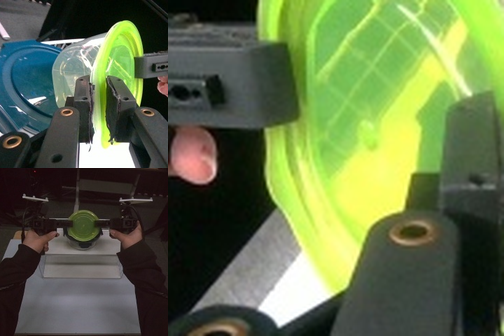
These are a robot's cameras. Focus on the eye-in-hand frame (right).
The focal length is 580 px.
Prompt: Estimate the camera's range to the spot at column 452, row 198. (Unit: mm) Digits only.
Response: 74

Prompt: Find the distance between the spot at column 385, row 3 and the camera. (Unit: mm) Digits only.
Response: 128

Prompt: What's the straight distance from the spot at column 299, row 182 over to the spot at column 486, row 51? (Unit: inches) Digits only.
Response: 4

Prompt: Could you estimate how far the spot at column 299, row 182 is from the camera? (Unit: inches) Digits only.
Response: 7

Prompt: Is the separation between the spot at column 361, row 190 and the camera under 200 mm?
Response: yes

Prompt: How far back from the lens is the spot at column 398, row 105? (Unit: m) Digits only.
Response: 0.14

